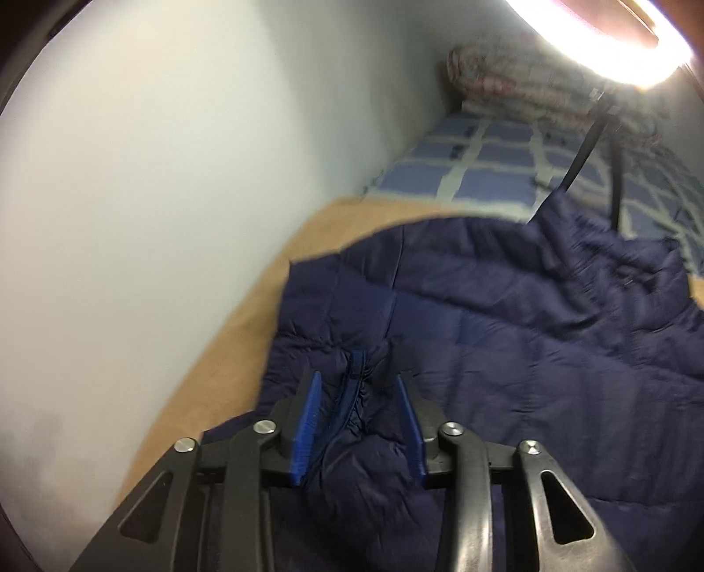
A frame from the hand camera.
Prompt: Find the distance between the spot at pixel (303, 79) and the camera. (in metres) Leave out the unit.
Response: 0.282

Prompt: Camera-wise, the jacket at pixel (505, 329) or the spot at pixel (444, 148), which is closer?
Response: jacket at pixel (505, 329)

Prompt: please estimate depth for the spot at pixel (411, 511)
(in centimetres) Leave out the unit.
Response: 12.1

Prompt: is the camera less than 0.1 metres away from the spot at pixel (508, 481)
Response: Yes

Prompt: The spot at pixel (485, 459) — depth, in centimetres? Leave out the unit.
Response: 6.2

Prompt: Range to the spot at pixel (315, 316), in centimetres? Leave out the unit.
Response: 22.9

